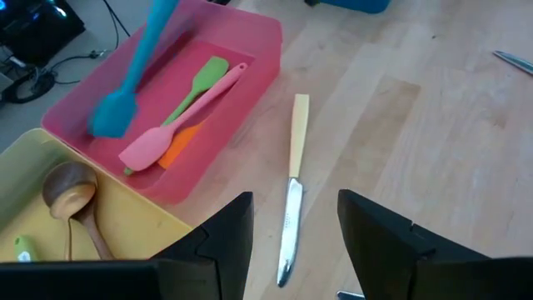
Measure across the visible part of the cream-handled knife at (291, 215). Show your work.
Physical span: about 21.2 cm
Edges: (285, 283), (303, 94)
Span in the image = sqrt((303 - 285)^2 + (283 - 94)^2) = 190 px
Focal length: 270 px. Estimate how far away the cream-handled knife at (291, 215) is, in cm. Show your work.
Depth = focal length * physical span / span in the image = 270 * 21.2 / 190 = 30.1 cm
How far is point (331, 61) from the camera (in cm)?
37.3
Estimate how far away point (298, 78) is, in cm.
36.6
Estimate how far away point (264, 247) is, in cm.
26.5
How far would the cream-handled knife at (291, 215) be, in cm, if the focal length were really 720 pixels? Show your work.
Depth = focal length * physical span / span in the image = 720 * 21.2 / 190 = 80.3 cm
